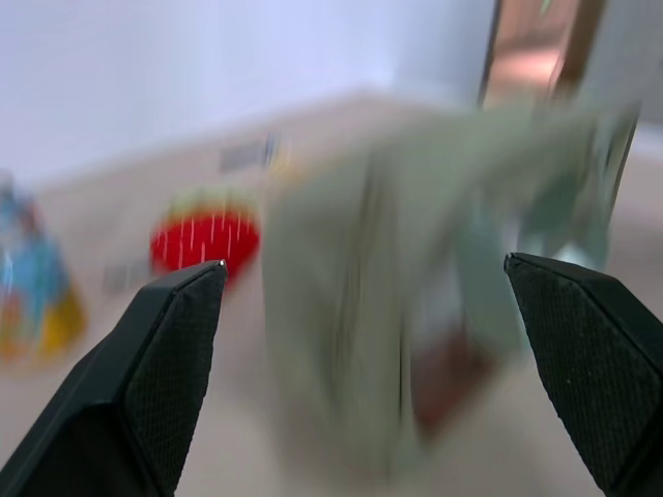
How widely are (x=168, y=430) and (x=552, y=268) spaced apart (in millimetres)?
81

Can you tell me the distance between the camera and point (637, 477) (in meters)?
0.063

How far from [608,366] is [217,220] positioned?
13.12 inches

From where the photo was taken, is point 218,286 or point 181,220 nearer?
point 218,286

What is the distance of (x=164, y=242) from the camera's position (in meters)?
0.340

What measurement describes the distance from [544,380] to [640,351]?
2.9 centimetres

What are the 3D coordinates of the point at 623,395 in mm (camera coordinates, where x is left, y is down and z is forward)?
(-46, 23, 64)

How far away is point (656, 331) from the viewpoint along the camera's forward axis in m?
0.064

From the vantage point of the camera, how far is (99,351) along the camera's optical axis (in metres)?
0.063

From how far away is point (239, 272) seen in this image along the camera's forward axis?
35.6 centimetres

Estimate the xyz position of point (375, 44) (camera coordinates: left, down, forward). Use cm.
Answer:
(-9.1, -42.9, 84.3)

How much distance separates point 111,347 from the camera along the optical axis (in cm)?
6.4

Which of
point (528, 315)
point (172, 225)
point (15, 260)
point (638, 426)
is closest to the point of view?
point (638, 426)

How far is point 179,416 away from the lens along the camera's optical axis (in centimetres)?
7.2

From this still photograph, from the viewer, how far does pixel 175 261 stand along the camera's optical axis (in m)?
0.325

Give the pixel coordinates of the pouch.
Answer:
(414, 310)

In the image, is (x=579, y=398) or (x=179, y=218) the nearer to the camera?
(x=579, y=398)

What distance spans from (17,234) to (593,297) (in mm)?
332
